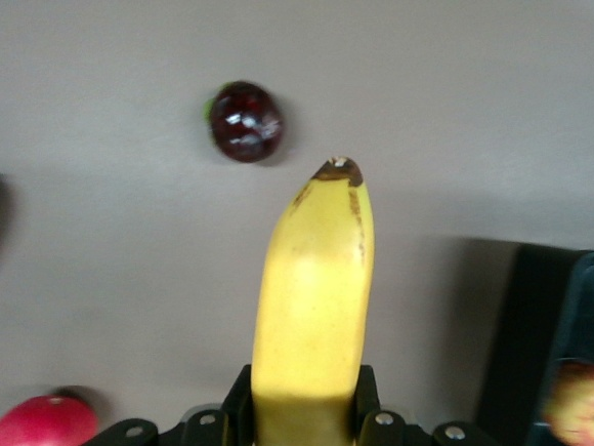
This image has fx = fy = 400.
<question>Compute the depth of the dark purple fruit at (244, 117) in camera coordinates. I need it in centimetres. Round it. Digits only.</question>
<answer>29</answer>
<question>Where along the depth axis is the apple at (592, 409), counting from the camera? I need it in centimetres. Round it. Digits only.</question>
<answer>32</answer>
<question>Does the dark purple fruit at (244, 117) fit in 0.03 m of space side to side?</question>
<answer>No.</answer>
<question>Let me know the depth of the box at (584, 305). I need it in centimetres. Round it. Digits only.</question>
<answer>38</answer>
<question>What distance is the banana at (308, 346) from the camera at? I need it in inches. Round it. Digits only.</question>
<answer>5</answer>
